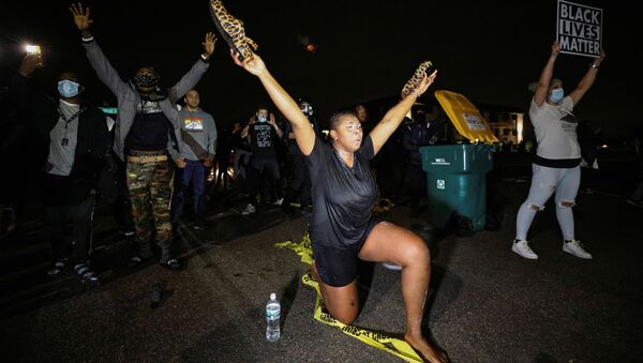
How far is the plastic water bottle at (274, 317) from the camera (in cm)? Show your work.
Edge pixels: (273, 292), (273, 341)
Physical size ≈ 37.7 cm
Size in pixels = 341 − 292 = 49 px
Focal length ≈ 300 px
Distance = focal length × physical size / size in pixels = 300 × 37.7 / 49 = 230.8 cm
